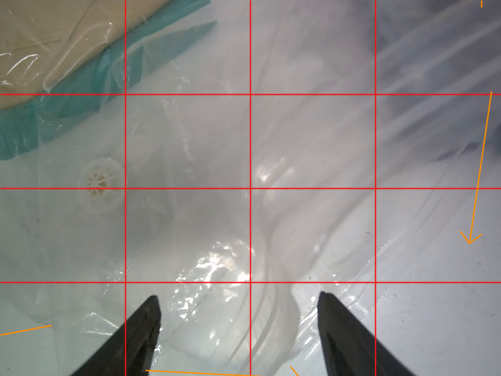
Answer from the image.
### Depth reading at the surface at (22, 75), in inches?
around 7.0 inches

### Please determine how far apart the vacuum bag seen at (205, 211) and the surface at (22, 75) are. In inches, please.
around 7.8 inches

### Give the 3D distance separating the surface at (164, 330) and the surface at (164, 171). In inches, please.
around 5.7 inches

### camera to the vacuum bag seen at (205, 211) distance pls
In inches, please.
around 8.2 inches

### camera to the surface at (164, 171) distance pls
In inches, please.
around 8.4 inches

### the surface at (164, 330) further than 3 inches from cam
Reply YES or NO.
YES

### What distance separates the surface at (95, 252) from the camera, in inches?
around 8.2 inches

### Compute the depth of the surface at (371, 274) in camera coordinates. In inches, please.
around 7.8 inches

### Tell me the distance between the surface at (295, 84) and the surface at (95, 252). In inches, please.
around 10.2 inches

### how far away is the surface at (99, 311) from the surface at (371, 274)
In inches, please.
around 10.4 inches

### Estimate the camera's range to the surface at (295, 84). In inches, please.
around 8.5 inches

